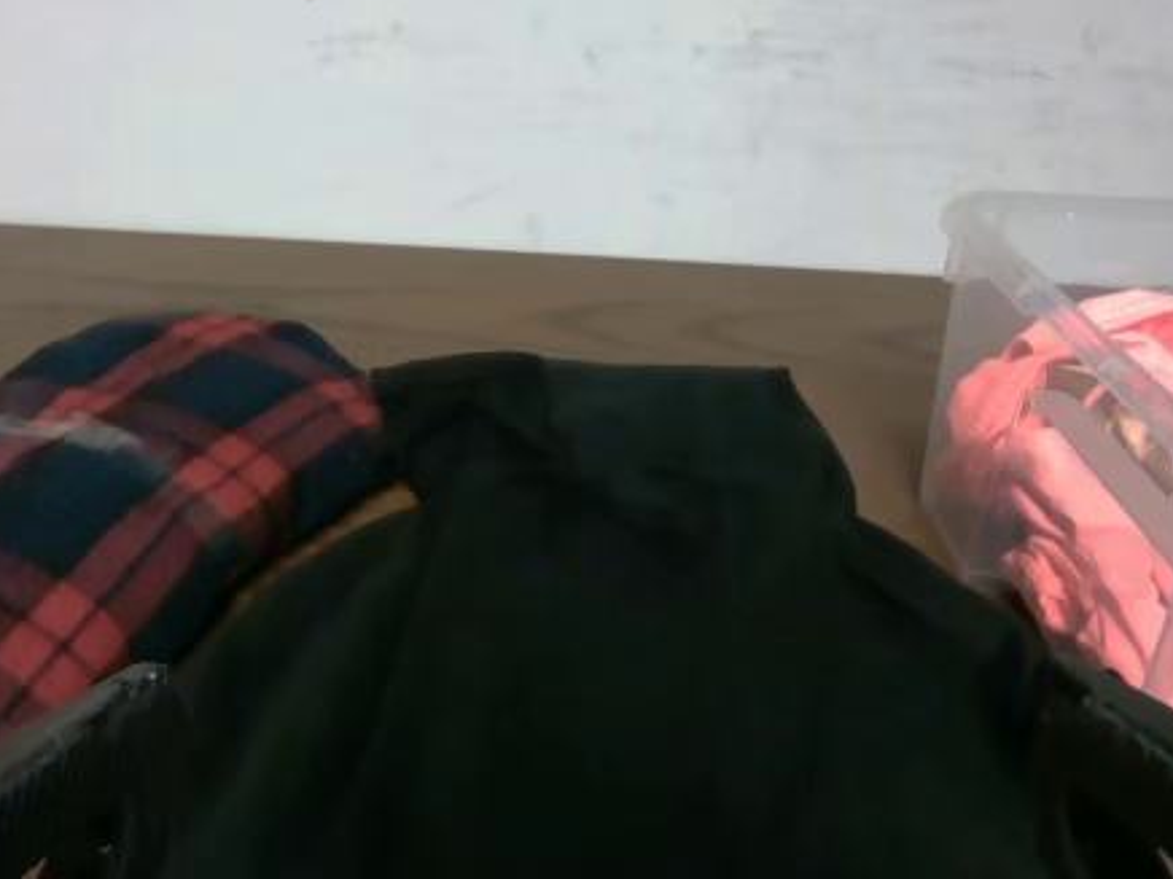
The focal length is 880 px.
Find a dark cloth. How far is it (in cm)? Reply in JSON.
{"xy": [620, 667], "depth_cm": 25.7}
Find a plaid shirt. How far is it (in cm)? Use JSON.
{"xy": [4, 555], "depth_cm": 25.1}
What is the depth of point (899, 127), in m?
0.538
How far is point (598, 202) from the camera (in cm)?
57.6
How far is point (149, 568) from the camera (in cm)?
26.8
